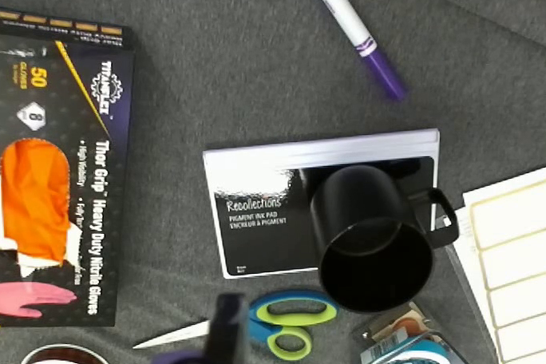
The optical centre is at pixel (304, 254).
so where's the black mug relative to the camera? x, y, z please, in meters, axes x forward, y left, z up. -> (0.487, -0.061, 0.011)
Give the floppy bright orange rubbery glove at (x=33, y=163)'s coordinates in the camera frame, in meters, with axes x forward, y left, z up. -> (0.406, 0.186, 0.064)
